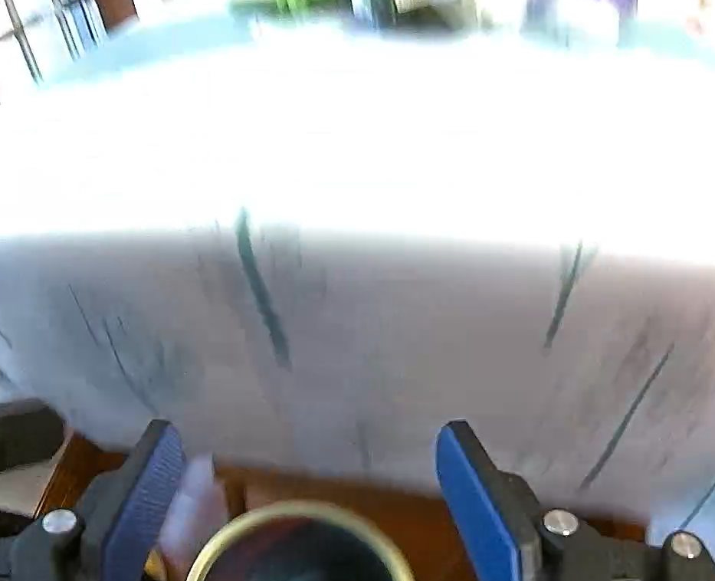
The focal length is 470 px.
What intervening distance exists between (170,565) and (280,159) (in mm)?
731

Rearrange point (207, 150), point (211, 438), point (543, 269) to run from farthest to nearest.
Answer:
1. point (211, 438)
2. point (207, 150)
3. point (543, 269)

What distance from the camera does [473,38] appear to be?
0.245 m

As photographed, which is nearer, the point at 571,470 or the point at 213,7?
the point at 571,470

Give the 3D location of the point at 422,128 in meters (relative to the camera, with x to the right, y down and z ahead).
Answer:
(0.025, -0.060, 0.167)

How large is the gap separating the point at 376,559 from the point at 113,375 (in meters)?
0.382

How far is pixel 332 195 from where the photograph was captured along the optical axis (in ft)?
0.453

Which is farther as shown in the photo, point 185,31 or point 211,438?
point 185,31

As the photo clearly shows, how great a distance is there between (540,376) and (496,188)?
61 millimetres

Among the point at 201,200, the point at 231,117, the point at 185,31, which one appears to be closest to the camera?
the point at 201,200

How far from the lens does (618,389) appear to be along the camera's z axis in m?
0.140

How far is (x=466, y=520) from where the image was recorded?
0.299 feet

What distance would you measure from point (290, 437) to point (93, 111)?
226 mm

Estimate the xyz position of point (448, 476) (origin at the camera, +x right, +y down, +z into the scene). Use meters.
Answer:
(0.023, 0.044, 0.106)

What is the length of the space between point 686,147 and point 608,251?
3.58 inches

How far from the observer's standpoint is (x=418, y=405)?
0.544 feet

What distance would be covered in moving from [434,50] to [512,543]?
24.6 cm

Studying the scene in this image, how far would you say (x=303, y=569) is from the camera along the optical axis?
23.29 inches

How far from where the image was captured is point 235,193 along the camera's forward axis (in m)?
0.145

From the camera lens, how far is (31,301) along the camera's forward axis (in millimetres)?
170

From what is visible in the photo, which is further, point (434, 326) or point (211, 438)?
point (211, 438)

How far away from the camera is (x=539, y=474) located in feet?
0.621

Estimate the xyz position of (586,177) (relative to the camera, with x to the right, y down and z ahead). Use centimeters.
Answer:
(7.5, -3.7, 13.7)
